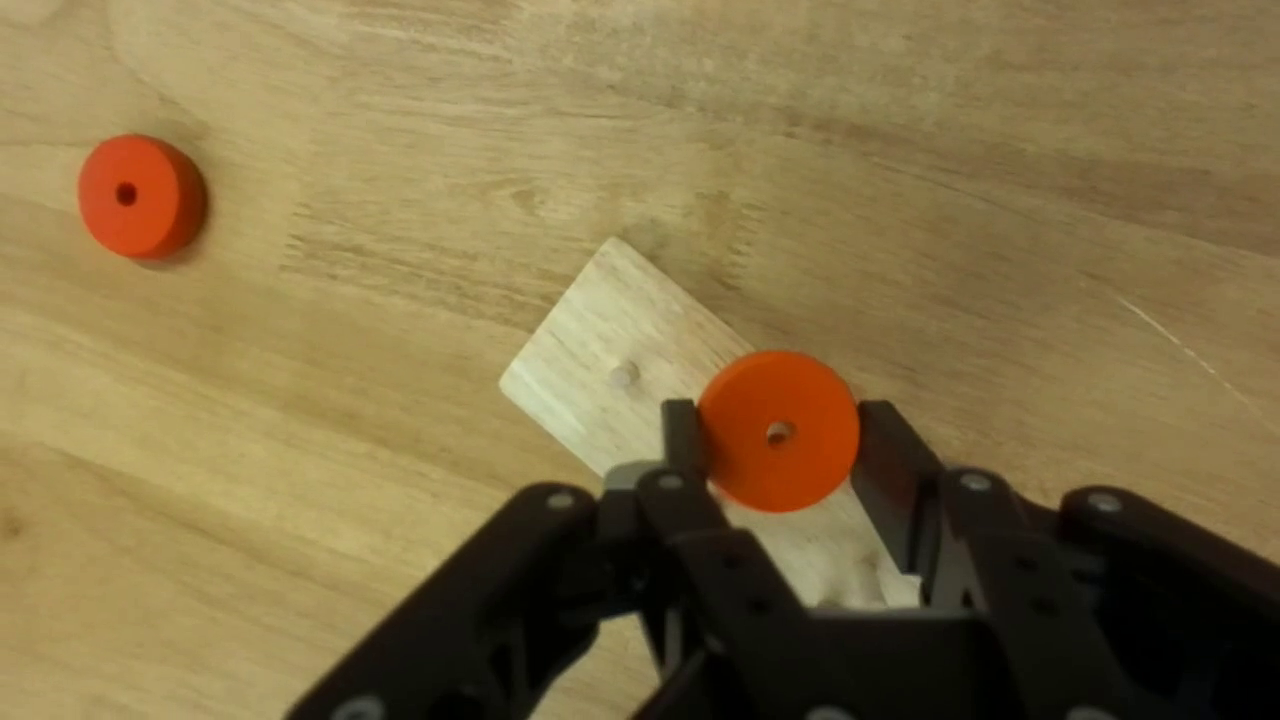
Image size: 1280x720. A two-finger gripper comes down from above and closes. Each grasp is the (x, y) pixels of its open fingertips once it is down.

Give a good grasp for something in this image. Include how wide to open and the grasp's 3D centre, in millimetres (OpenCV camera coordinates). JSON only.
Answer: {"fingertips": [[138, 291], [162, 103]], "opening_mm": 59, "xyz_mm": [-154, -52, 229]}

